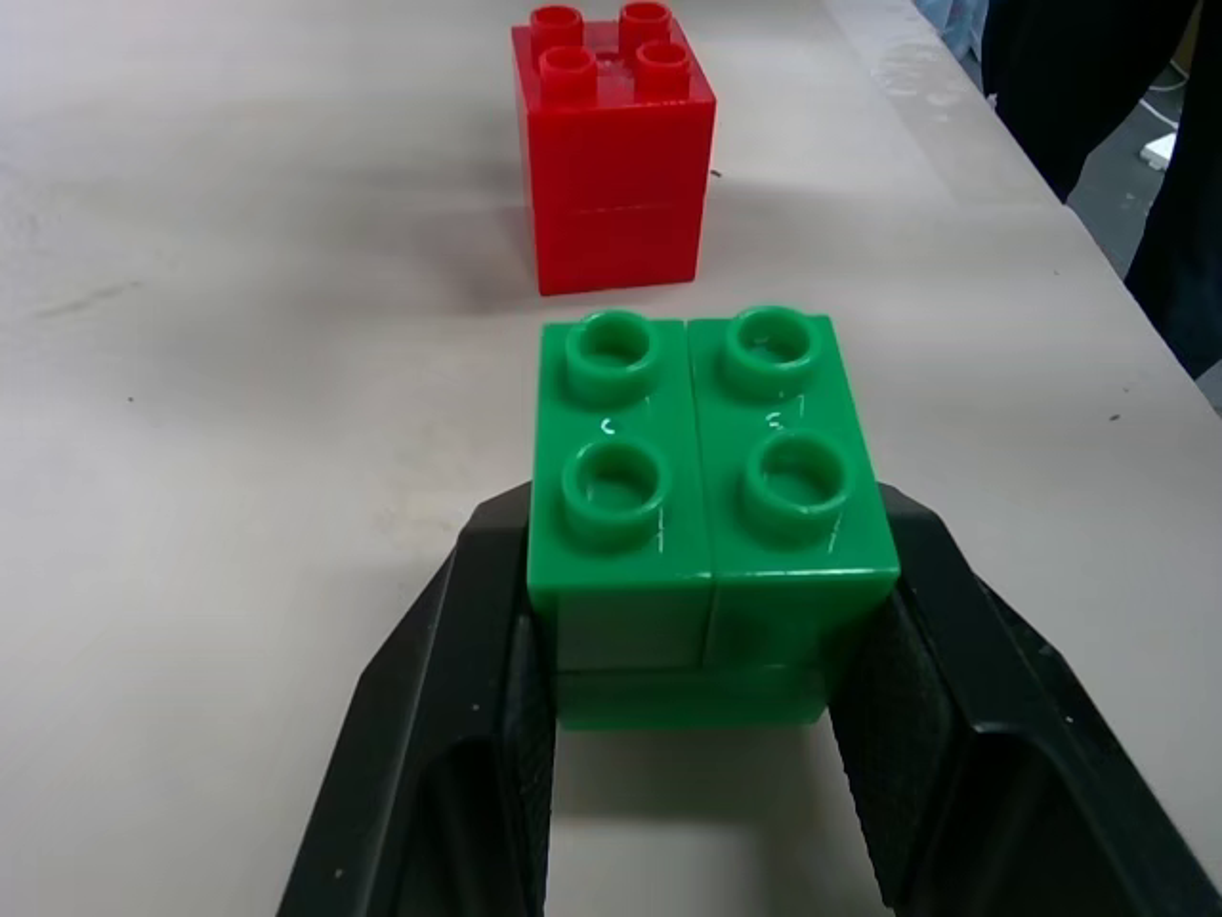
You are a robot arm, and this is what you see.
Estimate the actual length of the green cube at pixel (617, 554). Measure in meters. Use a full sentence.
Judging from the image, the green cube at pixel (617, 554) is about 0.038 m long.

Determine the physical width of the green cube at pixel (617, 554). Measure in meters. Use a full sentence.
Width-wise, the green cube at pixel (617, 554) comes in at 0.016 m.

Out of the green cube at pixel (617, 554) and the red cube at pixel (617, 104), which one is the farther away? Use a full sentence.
Comparing the red cube at pixel (617, 104) and the green cube at pixel (617, 554), the more distant object is the red cube.

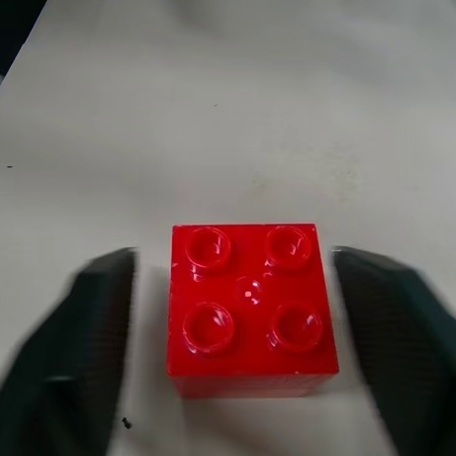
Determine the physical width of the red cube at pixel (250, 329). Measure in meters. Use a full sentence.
Width-wise, the red cube at pixel (250, 329) comes in at 0.033 m.

